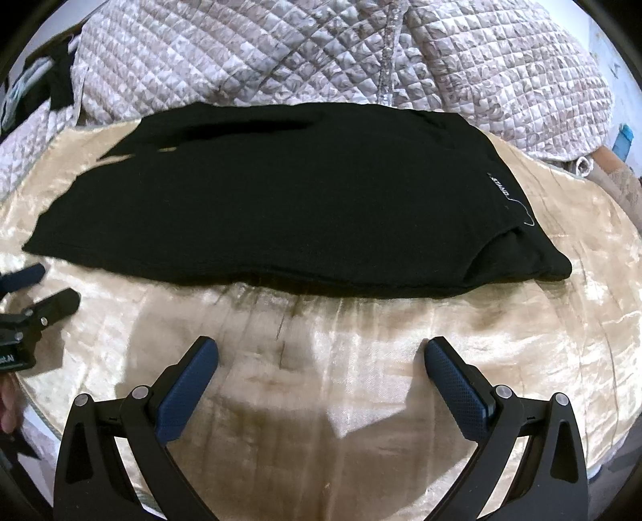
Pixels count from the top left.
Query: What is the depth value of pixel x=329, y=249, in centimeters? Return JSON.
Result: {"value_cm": 12.5}
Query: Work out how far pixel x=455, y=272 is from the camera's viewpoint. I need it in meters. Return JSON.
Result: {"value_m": 0.120}
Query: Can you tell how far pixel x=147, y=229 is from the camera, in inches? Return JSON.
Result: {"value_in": 5.3}
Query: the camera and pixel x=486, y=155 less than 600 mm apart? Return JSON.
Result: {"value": true}
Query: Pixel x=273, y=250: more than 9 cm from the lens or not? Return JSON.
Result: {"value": true}
